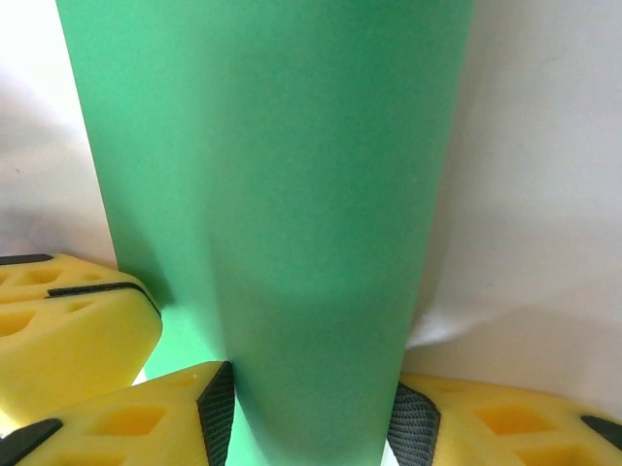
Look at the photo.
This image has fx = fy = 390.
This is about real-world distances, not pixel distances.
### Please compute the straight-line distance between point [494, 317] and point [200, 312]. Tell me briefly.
roughly 62 mm

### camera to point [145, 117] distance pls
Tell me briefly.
Close to 72 mm.

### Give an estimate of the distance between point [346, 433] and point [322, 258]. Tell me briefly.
42 mm or so.

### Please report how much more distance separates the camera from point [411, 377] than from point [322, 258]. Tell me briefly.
Around 21 mm, I think.

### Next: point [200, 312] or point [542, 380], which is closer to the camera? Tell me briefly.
Point [542, 380] sits closer.

